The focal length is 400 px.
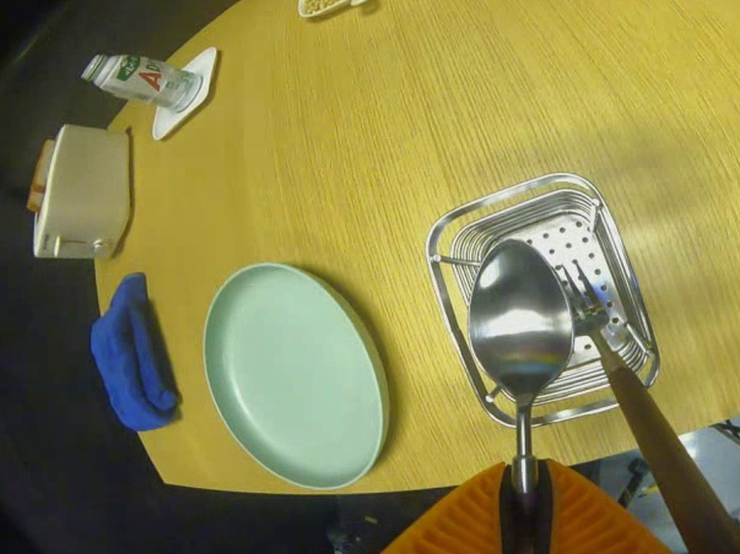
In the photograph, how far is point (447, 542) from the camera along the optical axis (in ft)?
0.264

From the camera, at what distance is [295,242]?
1.096ft

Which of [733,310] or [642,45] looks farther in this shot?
[642,45]

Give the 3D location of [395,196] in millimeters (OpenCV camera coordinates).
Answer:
(16, -66, 284)

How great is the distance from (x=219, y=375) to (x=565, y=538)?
35.1 centimetres

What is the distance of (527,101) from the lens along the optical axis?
0.232 metres

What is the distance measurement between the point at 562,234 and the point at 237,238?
0.294 metres

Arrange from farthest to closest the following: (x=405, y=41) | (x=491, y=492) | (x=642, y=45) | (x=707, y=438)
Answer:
1. (x=707, y=438)
2. (x=405, y=41)
3. (x=642, y=45)
4. (x=491, y=492)

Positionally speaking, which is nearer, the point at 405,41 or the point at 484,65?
the point at 484,65

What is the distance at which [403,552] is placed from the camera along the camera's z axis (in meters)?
0.078

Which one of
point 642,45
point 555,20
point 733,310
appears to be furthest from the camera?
point 555,20

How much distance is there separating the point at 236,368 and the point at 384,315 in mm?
178

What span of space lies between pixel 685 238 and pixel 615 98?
0.393 ft

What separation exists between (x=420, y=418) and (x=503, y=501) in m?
0.181

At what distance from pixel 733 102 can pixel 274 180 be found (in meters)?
0.373

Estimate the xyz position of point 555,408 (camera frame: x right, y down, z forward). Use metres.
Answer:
(0.114, 0.099, 0.220)

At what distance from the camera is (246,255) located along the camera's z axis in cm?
36.7

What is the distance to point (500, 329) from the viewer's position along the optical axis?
0.131 m

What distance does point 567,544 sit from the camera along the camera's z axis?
67mm

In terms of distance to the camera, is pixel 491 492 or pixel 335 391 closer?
pixel 491 492

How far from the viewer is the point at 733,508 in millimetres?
590

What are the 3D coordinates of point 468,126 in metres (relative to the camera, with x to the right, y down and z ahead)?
(0.060, -0.122, 0.255)

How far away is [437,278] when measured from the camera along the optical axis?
0.264m
